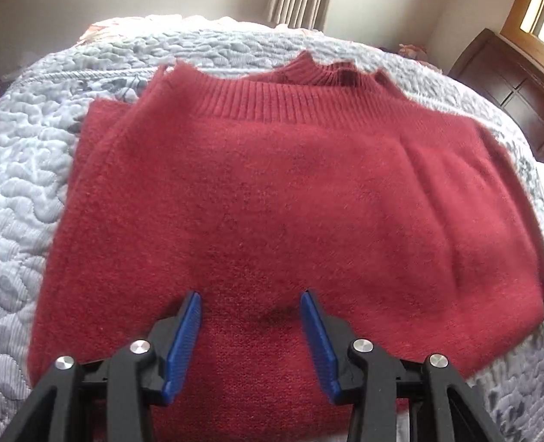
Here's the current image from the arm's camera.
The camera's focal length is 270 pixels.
### As seen in the photo, which lies farther from the camera: the point at (99, 147) or the point at (166, 37)?
the point at (166, 37)

### What's the camera's distance to the point at (462, 327)?
141 mm

### Farther one, the point at (232, 404) or the point at (451, 283)?
the point at (451, 283)

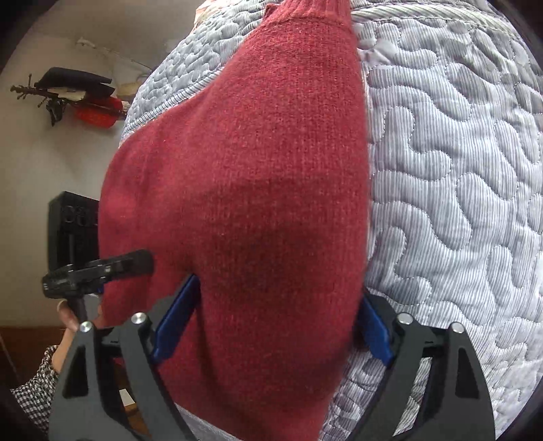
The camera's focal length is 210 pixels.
### As seen in the photo, which lies farther from the camera: the point at (134, 100) or the point at (231, 271)?
the point at (134, 100)

### What's the camera's distance to the point at (287, 399)?
81 mm

### Farther one, the point at (100, 157) or the point at (187, 282)?
the point at (100, 157)

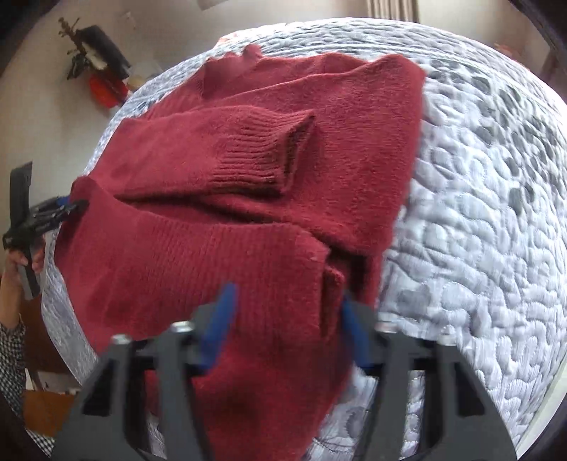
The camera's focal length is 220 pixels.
### As seen in the photo, which lies farther from the camera: the point at (373, 321) or the point at (442, 127)?
the point at (442, 127)

### What's the camera's distance to the point at (380, 363)?
62 mm

### Farther one, the point at (276, 101) or the point at (410, 292)?
the point at (276, 101)

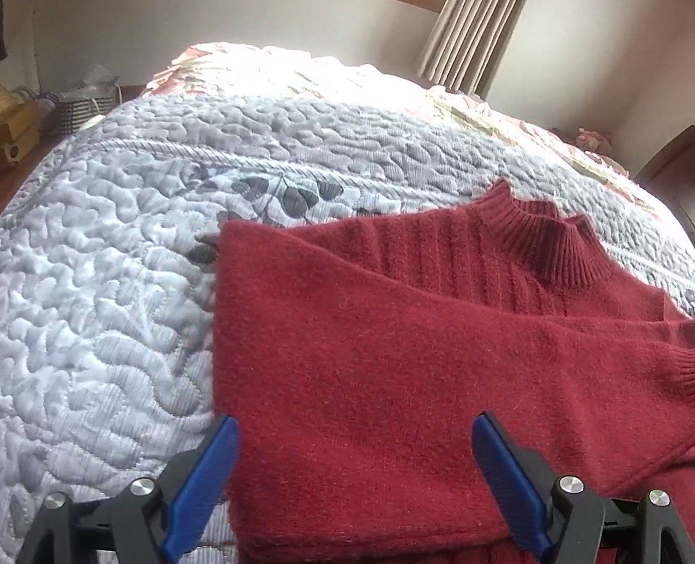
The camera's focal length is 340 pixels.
### As seen in the photo, which lies farther from the camera: the point at (474, 534) or the point at (194, 116)?
the point at (194, 116)

### What's the camera's distance to the point at (343, 60)?
1431 mm

### Farther one, the point at (345, 352) or the point at (404, 281)?
the point at (404, 281)

